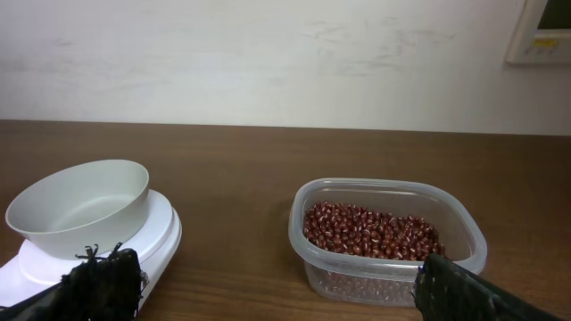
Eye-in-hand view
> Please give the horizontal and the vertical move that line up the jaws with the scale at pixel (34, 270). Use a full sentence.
For a straight-on approach to the scale at pixel (34, 270), shift the end effector 9.0in left and 5.1in down.
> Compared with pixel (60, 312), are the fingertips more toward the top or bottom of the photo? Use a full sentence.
The fingertips are nearer the top of the photo than pixel (60, 312).
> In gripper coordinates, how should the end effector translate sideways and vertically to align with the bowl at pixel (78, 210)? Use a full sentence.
The in-plane displacement from the gripper axis to the bowl at pixel (78, 210) amounts to 9.2in left and 4.5in down.
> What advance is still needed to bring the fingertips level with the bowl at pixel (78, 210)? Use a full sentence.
The forward distance from the fingertips along the tool axis to the bowl at pixel (78, 210) is 7.8in.
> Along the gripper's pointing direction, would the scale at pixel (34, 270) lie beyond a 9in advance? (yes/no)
no
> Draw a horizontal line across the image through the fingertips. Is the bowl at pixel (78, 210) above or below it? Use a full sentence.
In the image, the bowl at pixel (78, 210) is above the fingertips.
